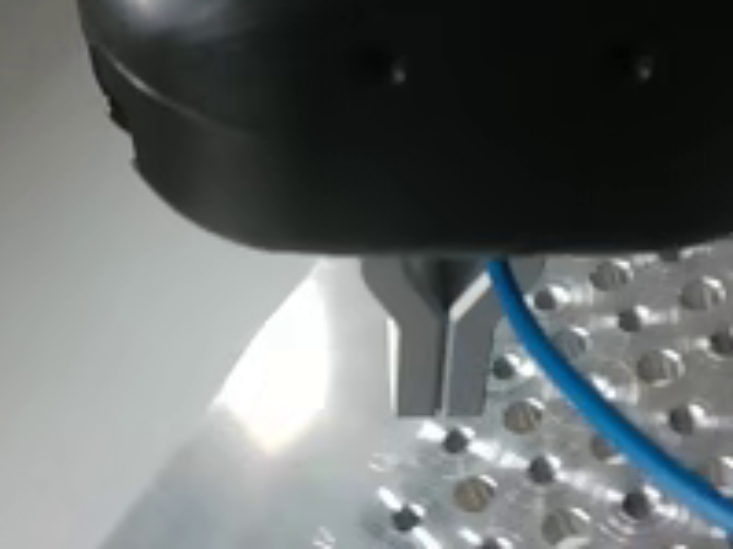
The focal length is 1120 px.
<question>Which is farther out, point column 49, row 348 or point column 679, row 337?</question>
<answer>My answer is point column 49, row 348.</answer>
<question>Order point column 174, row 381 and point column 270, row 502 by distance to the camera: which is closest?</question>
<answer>Point column 270, row 502 is closer.</answer>
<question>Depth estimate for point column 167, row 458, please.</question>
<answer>About 25.5 centimetres.</answer>
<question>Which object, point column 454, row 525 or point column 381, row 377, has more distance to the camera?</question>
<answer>Probably point column 381, row 377.</answer>
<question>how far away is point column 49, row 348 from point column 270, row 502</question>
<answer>About 9.6 centimetres, straight-line.</answer>
